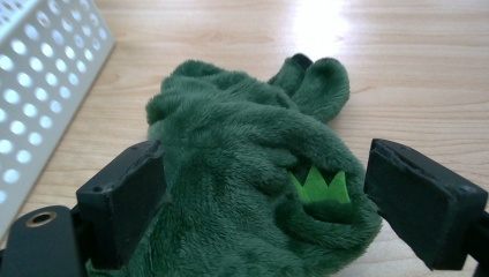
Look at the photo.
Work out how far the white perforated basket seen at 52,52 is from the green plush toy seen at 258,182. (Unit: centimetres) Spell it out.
Nineteen centimetres.

